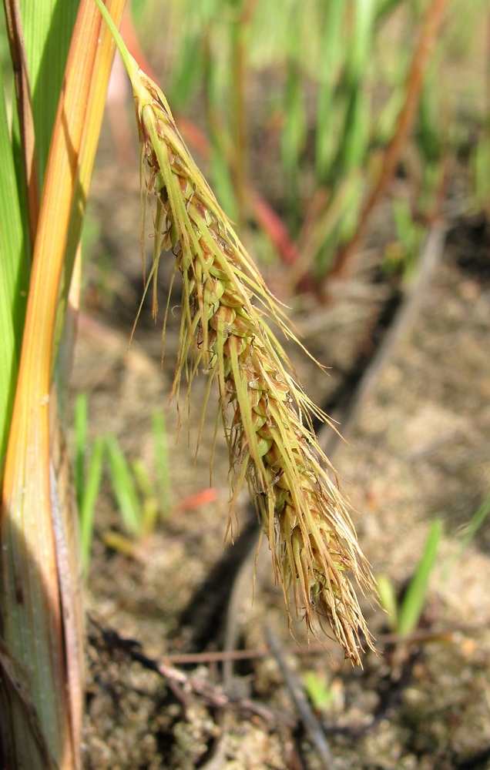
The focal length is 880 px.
(1) Find the depth of the grass blade at (91, 502). (Unit: cm) Leave out the unit.
Solution: 11
